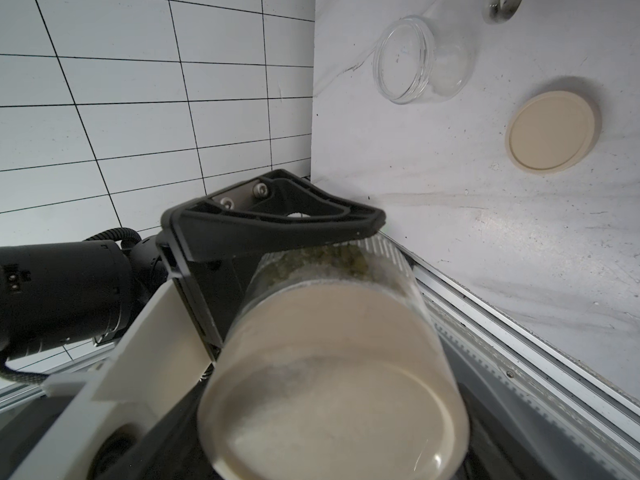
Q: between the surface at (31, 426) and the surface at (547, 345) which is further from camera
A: surface at (547, 345)
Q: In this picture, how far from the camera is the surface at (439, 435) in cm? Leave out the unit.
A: 7.4
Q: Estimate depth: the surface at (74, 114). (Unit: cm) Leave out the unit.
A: 46.2
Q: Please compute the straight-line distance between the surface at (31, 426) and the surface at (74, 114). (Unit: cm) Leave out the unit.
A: 53.5
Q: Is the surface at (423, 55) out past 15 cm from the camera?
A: Yes.
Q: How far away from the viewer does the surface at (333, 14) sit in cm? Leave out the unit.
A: 51.9
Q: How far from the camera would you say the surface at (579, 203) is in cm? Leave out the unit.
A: 28.5
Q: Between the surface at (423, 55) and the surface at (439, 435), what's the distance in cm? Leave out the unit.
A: 34.2
